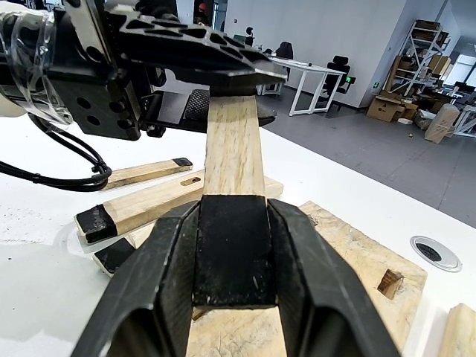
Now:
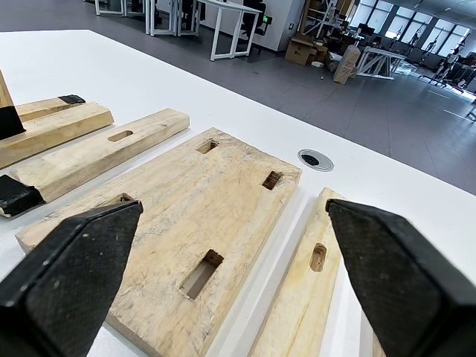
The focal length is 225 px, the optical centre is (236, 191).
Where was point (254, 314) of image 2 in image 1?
out of view
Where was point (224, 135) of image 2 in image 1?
[323, 212]
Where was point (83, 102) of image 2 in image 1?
[191, 165]
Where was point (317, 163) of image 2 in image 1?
[439, 258]
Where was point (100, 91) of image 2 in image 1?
[204, 153]
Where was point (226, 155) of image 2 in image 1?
[328, 238]
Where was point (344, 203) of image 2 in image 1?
on the gripper
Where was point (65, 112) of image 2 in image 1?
[176, 175]
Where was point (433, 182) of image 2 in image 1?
out of view
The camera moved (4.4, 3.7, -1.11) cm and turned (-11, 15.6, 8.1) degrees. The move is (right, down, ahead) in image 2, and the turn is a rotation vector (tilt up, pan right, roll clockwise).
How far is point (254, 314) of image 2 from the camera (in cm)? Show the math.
Match in image 1: out of view, so can't triangulate
Depth by eye ≈ 17.0 cm
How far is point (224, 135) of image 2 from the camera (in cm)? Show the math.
Match in image 1: (323, 212)
Lens distortion: small
Corrected for the turn = (323, 212) rotated by (11, -15.6, -8.1) degrees = (257, 161)
Parallax in x = 257 - 224 = 33 px
Pixels from centre = 257 - 236 = 21 px
Depth = (focal length · move right - pixels from centre · move ahead) / parallax = (225 · 4.4 - 21 · (-1.11)) / 33 = (990 - (-23.31)) / 33 = 1013.31 / 33 = 30.7 cm
